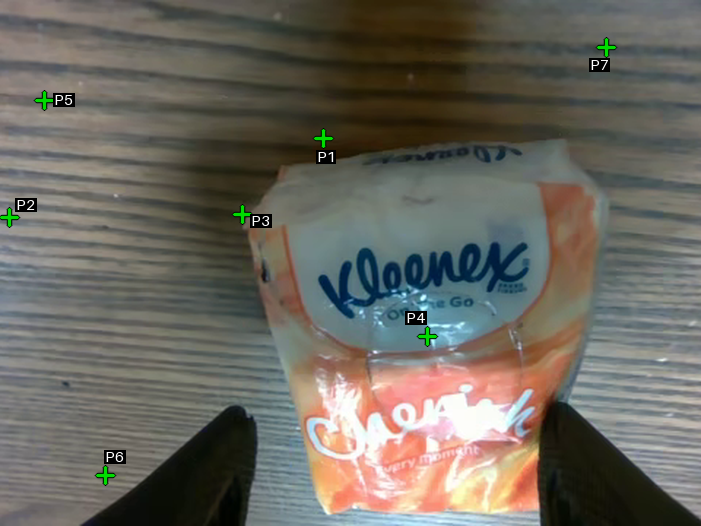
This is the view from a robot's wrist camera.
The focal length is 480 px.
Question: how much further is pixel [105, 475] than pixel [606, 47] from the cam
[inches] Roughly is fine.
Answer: Compared with pixel [606, 47], pixel [105, 475] is farther from the lens by 3 in.

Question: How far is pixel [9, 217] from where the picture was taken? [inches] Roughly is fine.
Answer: The image puts pixel [9, 217] at a depth of 4 in.

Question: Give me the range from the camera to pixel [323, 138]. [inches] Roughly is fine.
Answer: The distance between the camera and pixel [323, 138] comes out to 3 in.

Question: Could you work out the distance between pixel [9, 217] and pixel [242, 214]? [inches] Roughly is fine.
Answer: Pixel [9, 217] and pixel [242, 214] are 2 in apart.

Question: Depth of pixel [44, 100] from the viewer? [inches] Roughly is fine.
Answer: Measured from the camera, pixel [44, 100] is 4 in away.

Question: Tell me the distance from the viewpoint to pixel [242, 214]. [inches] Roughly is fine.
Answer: The distance between the lens and pixel [242, 214] is 4 in.

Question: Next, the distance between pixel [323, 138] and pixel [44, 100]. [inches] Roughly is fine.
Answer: As the crow flies, pixel [323, 138] to pixel [44, 100] is 2 in.

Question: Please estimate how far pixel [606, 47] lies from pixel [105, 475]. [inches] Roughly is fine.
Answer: The distance from pixel [606, 47] to pixel [105, 475] is 7 in.

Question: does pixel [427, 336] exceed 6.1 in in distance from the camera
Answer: nope

